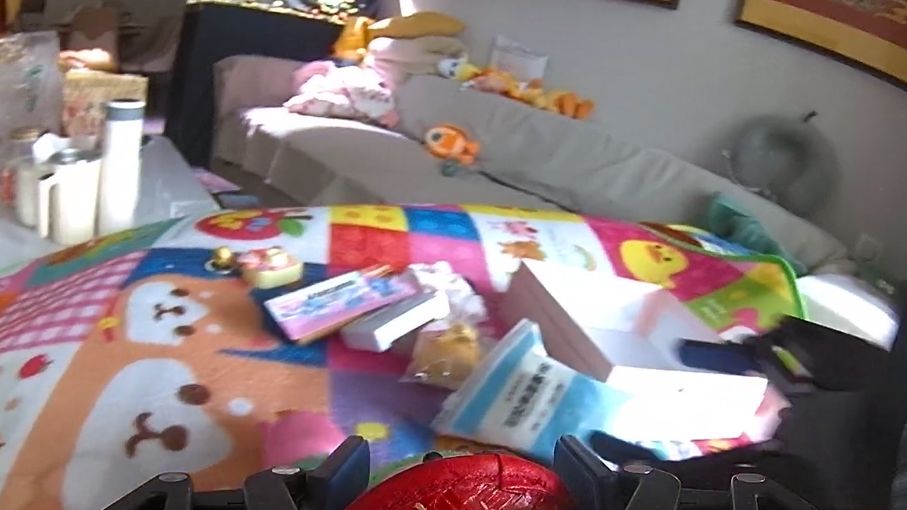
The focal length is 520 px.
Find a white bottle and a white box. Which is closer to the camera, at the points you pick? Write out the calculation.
White bottle: pixel (121, 165), depth ≈ 64.2 cm
White box: pixel (399, 326), depth ≈ 38.8 cm
Comparison: 38.8 < 64.2
Answer: white box
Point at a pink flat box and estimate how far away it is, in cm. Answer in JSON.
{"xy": [342, 305], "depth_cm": 40.2}
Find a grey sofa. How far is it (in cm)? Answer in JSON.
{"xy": [527, 155], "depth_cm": 162.0}
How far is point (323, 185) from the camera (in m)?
1.38
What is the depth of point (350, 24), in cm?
219.4
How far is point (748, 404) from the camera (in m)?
0.42
